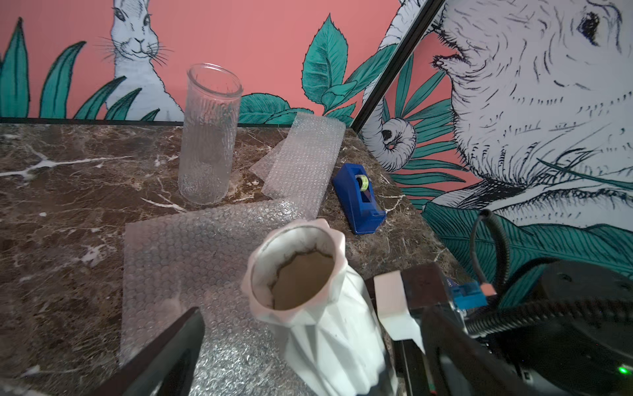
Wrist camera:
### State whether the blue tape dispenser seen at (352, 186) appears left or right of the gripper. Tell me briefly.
Hmm, right.

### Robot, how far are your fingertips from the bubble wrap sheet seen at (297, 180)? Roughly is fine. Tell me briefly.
Close to 42 centimeters.

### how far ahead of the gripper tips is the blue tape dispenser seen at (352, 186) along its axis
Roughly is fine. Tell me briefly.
Looks like 39 centimeters.

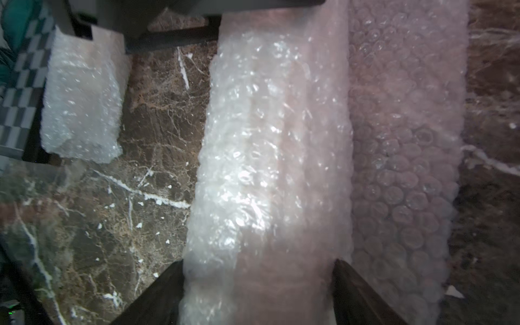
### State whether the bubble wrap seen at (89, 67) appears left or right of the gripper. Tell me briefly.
Hmm, left.

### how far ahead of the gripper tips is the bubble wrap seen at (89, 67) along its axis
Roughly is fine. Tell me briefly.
Looks like 16 centimeters.

